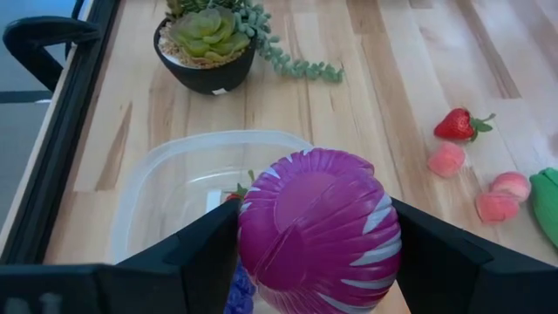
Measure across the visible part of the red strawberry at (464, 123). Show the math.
Physical size ≈ 3.0 cm
Endpoints: (463, 140), (465, 109)
Apparent size = √((465 − 463)² + (140 − 109)²) = 31 px
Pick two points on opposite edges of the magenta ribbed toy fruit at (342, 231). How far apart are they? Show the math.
Physical size ≈ 4.6 cm
Endpoints: (239, 231), (399, 231)
Apparent size = 399 − 239 = 160 px
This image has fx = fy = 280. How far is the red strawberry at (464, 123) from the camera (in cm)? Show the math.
Distance = focal length × physical size / apparent size = 280 × 3.0 / 31 = 27.1 cm
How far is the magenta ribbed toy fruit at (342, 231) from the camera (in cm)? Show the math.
Distance = focal length × physical size / apparent size = 280 × 4.6 / 160 = 8.1 cm
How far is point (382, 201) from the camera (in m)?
0.08
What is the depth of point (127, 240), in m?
0.22
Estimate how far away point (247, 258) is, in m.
0.08
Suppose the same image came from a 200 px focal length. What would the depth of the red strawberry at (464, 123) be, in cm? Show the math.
Distance = focal length × physical size / apparent size = 200 × 3.0 / 31 = 19.4 cm
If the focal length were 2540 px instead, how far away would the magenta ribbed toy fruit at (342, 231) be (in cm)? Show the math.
Distance = focal length × physical size / apparent size = 2540 × 4.6 / 160 = 73.0 cm
